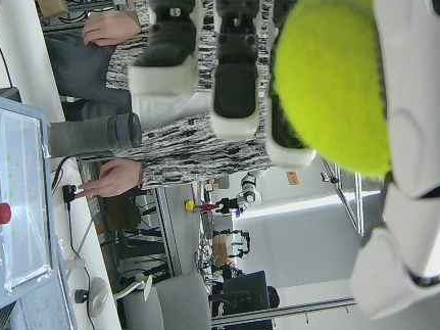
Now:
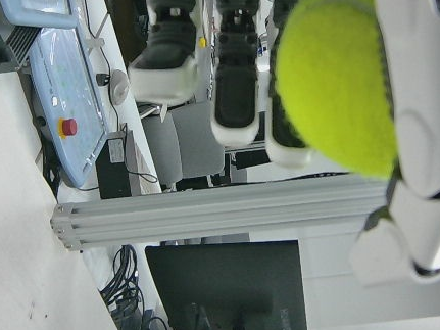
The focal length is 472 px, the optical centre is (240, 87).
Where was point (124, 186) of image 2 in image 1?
out of view
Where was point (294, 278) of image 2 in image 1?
out of view
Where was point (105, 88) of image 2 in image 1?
[83, 305]
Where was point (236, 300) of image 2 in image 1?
out of view
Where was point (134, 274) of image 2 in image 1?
out of view
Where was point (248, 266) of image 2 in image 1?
out of view
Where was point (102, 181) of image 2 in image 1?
out of view
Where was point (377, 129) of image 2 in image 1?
moved
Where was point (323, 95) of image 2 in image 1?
moved
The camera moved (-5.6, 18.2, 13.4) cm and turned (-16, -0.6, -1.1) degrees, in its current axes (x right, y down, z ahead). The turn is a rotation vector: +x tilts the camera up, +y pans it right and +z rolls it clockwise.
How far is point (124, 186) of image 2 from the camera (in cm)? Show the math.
In image 1: out of view, so can't triangulate
Depth ≈ 101.6 cm
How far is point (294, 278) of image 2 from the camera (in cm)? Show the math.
In image 1: out of view, so can't triangulate
Depth ≈ 100.1 cm
